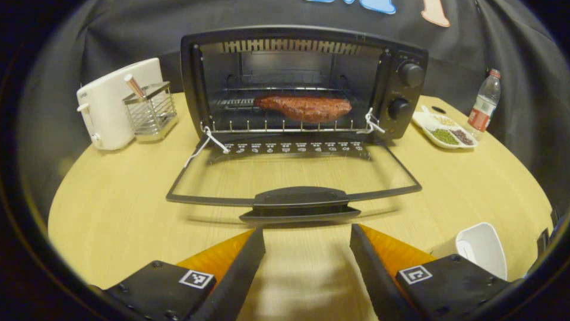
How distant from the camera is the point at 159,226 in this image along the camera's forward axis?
0.190 metres

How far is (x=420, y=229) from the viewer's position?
178 millimetres

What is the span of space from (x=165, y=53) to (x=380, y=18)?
76.9 centimetres

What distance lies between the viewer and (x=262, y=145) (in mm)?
308

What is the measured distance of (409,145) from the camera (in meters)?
0.318

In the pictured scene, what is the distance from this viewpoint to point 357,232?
0.133m

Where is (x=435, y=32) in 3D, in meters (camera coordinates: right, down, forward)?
(0.612, -0.583, 0.411)

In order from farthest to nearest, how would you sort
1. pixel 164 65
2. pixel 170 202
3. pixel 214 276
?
pixel 164 65, pixel 170 202, pixel 214 276

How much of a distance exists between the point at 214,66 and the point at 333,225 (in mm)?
317

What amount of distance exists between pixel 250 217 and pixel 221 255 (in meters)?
0.077

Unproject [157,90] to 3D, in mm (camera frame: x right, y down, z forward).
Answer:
(-253, -146, 283)

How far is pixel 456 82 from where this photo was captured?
52.8 cm

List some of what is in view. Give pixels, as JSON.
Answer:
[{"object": "bare table", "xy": [116, 212]}, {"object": "oven", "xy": [304, 81]}]

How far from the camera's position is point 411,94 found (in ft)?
0.773

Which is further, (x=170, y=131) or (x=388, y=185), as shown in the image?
(x=170, y=131)

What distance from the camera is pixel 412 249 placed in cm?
8.9

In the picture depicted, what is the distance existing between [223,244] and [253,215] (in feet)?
0.217

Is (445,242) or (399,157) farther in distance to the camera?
(399,157)
